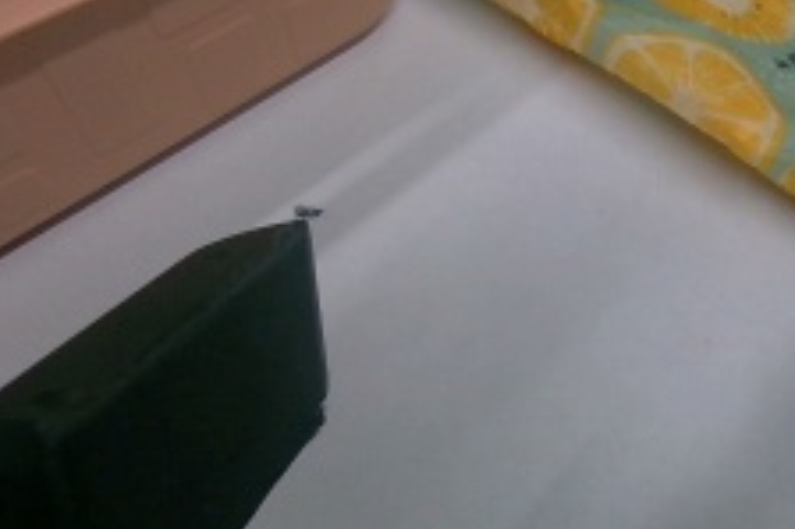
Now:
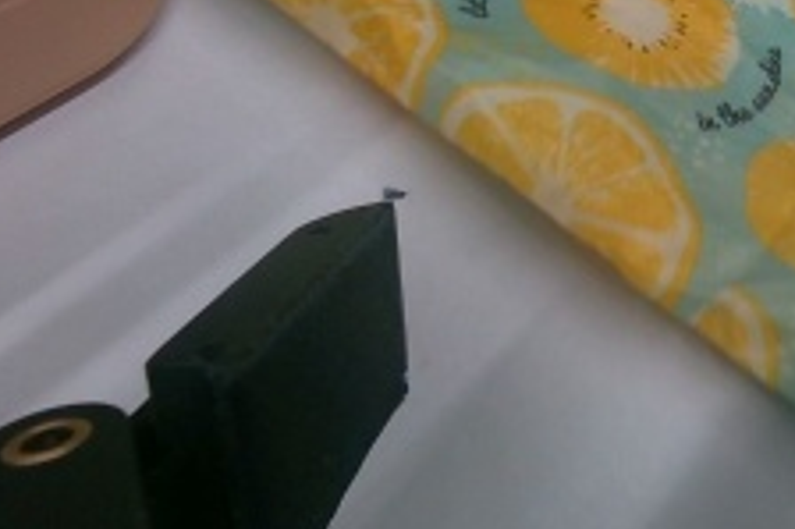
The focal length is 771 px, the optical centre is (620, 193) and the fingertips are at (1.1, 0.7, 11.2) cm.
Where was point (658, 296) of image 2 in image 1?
[757, 164]
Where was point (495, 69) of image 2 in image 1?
[638, 24]
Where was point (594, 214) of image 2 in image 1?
[714, 110]
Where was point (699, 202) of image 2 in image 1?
[782, 105]
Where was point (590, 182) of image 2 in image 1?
[710, 91]
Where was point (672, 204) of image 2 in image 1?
[765, 105]
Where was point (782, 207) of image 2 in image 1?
out of view
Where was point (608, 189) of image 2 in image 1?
[722, 95]
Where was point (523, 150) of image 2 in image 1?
[664, 72]
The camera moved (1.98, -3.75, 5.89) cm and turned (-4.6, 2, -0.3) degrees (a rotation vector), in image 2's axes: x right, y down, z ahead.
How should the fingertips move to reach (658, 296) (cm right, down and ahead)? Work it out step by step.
Same point in image 1: (757, 164)
Lens distortion: small
With the camera's turn undone = (757, 164) rotated by (4.6, -2, 0.3) degrees = (730, 103)
Disparity in y = 103 - 296 = -193 px
Pixels from centre = 103 - 193 = -90 px
Depth = (focal length * move down - pixels from centre * move ahead) / disparity = (771 * (-3.75) - (-90) * 5.89) / (-193) = (-2891.25 - (-530.1)) / (-193) = -2361.15 / (-193) = 12.2 cm
Right of the camera = (x - centre x) * depth / focal length = (658 - 620) * 12.2 / 771 = 0.6 cm
Down from the camera = (y - centre y) * depth / focal length = (296 - 193) * 12.2 / 771 = 1.6 cm
Offset = (right, down, depth) - fingertips = (0.6, 1.6, 12.2) - (1.1, 0.7, 11.2) = (-0.5, 0.9, 1.0) cm
Would the fingertips close on that exact spot? maybe
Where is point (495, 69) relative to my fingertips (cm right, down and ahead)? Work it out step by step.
Same point in image 1: (638, 24)
Lens distortion: small
With the camera's turn undone = (638, 24) rotated by (4.6, -2, 0.3) degrees = (612, -42)
Disparity in x = 612 - 495 = 117 px
Pixels from centre = 612 - 620 = -8 px
Depth = (focal length * move right - pixels from centre * move ahead) / disparity = (771 * 1.98 - (-8) * 5.89) / 117 = (1526.58 - (-47.12)) / 117 = 1573.7 / 117 = 13.5 cm
Right of the camera = (x - centre x) * depth / focal length = (495 - 620) * 13.5 / 771 = -2.2 cm
Down from the camera = (y - centre y) * depth / focal length = (69 - 193) * 13.5 / 771 = -2.2 cm
Offset = (right, down, depth) - fingertips = (-2.2, -2.2, 13.5) - (1.1, 0.7, 11.2) = (-3.3, -2.9, 2.3) cm
Would the fingertips close on that exact spot? no
